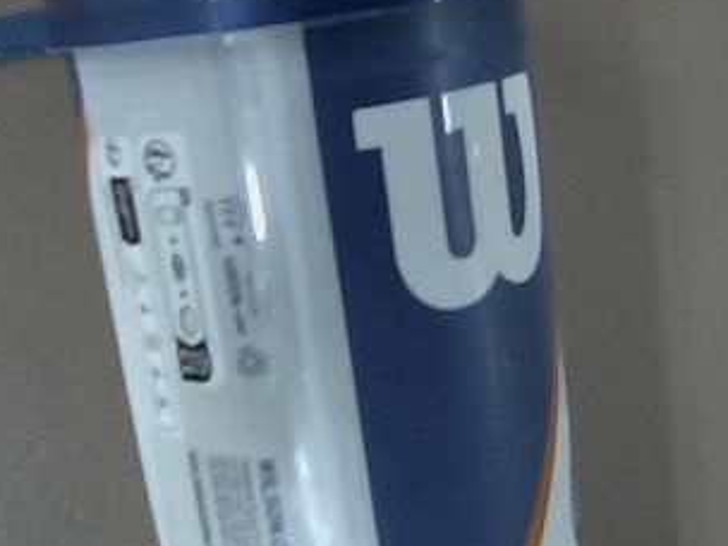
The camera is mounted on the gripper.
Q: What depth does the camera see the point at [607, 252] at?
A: 23 centimeters.
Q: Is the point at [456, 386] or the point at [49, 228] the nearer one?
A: The point at [456, 386].
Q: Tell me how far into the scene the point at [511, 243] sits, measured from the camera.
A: 16 centimeters.
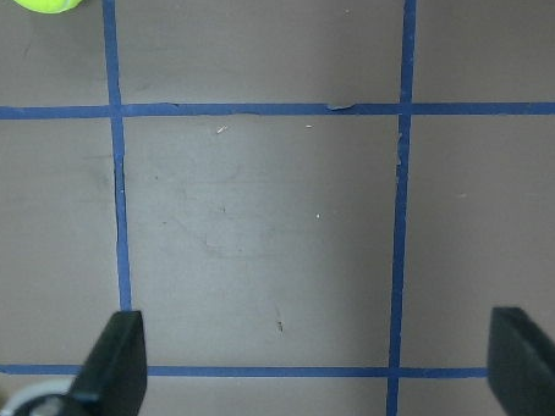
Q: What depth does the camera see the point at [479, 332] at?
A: 52 centimeters.
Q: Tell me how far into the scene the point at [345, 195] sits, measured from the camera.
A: 49 centimeters.
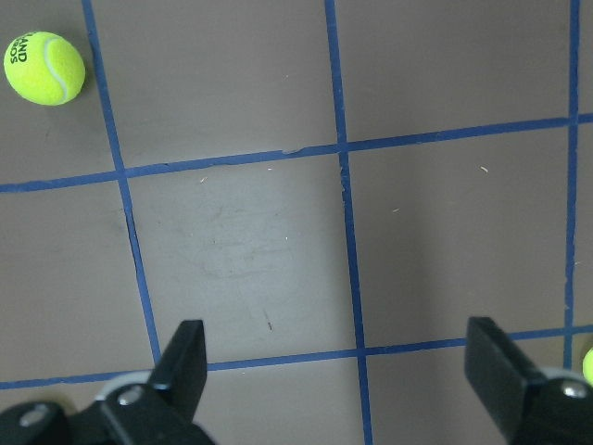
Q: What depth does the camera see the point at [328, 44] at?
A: 43 centimeters.
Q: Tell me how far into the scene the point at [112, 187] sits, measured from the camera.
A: 47 centimeters.
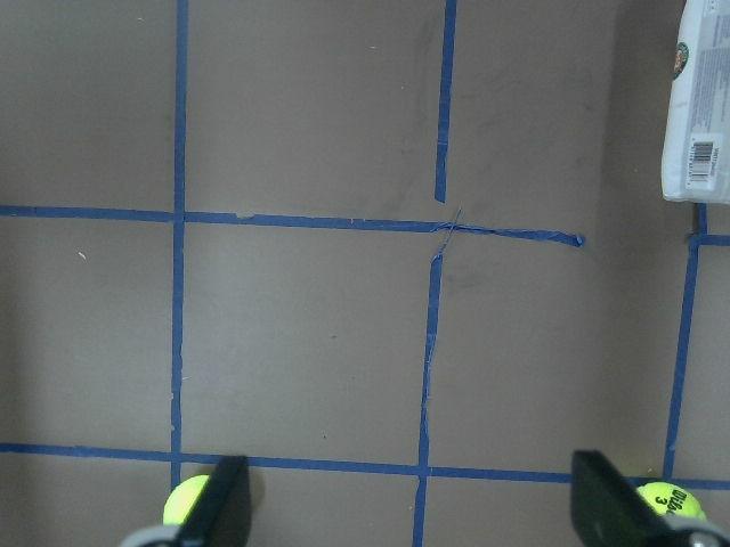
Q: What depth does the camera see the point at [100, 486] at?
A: 53 centimeters.
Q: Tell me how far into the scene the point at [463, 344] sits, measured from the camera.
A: 50 centimeters.
